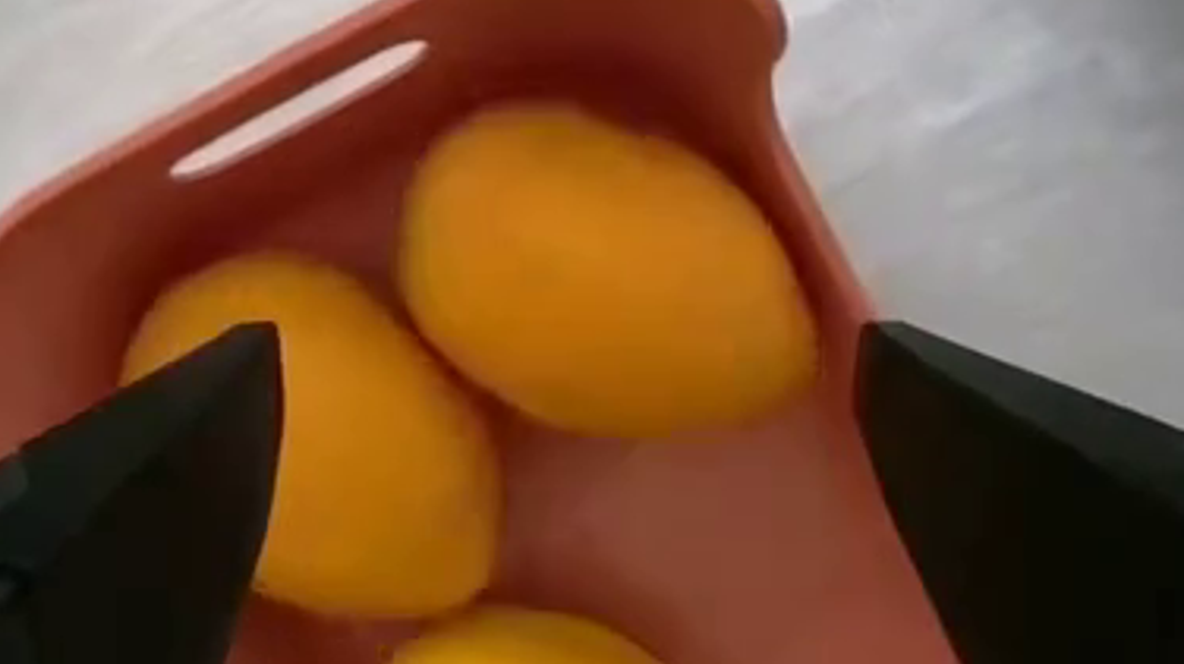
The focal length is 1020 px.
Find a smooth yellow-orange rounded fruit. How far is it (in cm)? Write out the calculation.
Location: (382, 533)
Edge pixels: (222, 263), (436, 612)
Apparent span = sqrt((436 - 222)^2 + (612 - 263)^2) = 409 px
Real span ≈ 7.6 cm
Distance = focal length * real span / apparent span = 1020 * 7.6 / 409 = 19.0 cm
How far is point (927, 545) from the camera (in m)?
0.094
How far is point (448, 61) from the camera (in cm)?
17.2
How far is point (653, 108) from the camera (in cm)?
18.6
